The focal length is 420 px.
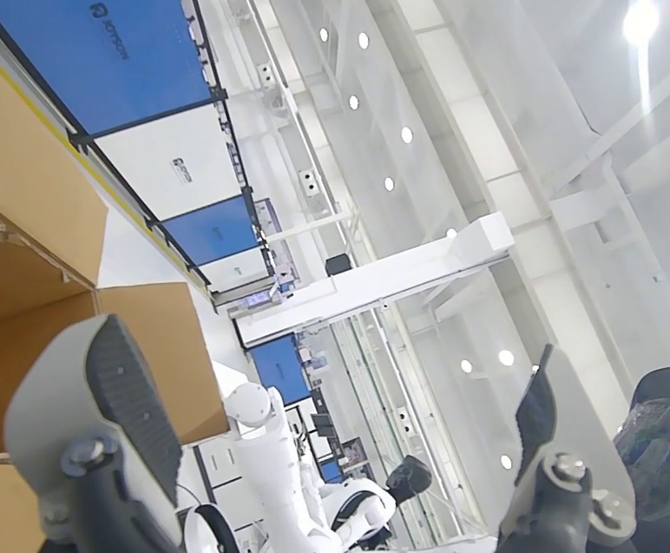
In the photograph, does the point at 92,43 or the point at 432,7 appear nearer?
the point at 92,43

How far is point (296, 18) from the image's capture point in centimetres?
742.9

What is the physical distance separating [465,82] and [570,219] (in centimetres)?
210.3

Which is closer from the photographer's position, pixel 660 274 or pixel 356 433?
pixel 660 274

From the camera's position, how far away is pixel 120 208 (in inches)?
133.02

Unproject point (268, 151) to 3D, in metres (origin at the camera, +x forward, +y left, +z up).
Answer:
(6.716, 1.033, 1.942)

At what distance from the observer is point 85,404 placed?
0.261 feet

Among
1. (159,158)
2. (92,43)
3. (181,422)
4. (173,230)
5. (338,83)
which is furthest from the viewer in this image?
(338,83)

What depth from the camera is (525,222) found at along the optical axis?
16.063 ft

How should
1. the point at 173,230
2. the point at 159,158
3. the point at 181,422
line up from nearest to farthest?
the point at 181,422 < the point at 159,158 < the point at 173,230

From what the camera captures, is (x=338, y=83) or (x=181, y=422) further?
(x=338, y=83)

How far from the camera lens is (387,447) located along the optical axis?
22.300 feet

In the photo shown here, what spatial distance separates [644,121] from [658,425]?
4.529 meters

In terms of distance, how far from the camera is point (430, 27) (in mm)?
5502

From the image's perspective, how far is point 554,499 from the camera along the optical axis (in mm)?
72

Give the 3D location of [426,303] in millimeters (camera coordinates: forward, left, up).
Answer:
(7224, -1593, -470)

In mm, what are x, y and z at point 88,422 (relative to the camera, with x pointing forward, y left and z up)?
(78, 49, -29)

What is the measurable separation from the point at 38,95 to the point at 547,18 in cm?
457.5

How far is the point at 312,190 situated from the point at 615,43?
432.7 centimetres

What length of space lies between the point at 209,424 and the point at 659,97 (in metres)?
4.659

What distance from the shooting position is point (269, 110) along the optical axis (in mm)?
6832

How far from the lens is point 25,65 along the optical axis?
232.0 centimetres

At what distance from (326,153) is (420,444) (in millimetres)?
5228
